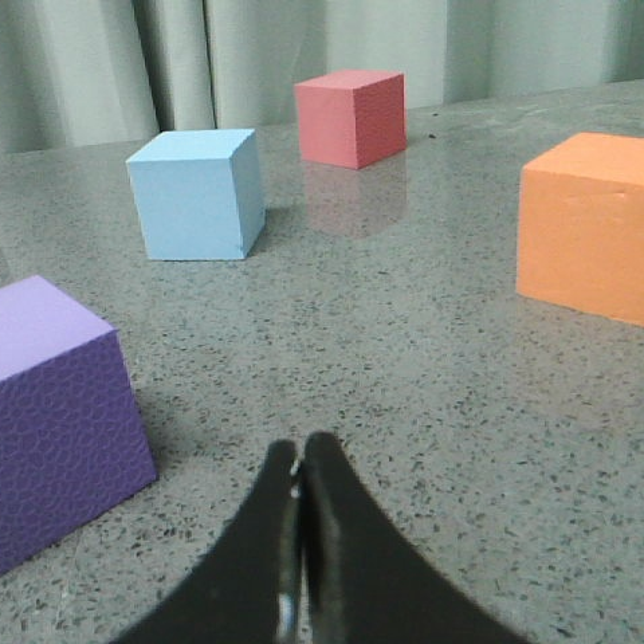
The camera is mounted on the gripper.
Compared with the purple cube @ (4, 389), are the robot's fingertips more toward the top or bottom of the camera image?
Bottom.
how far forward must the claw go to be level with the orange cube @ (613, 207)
6.5 inches.
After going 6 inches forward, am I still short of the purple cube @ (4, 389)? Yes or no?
No.
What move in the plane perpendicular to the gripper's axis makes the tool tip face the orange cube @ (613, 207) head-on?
Right by 4.8 inches / up by 0.6 inches.
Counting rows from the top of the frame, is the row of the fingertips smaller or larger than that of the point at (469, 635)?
Smaller.
